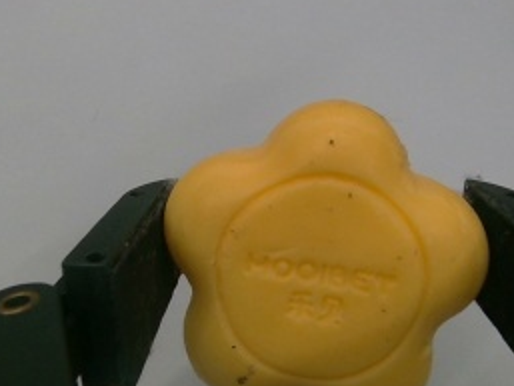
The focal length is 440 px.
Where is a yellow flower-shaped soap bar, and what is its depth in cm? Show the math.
Pixel: (329, 247)
Opposite edges: (208, 161), (423, 381)
Apparent size = sqrt((423 - 208)^2 + (381 - 161)^2) = 308 px
True size ≈ 5.5 cm
Distance = focal length * true size / apparent size = 440 * 5.5 / 308 = 7.9 cm
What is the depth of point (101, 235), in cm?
7.4
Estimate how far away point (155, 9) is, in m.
0.258
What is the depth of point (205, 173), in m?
0.077
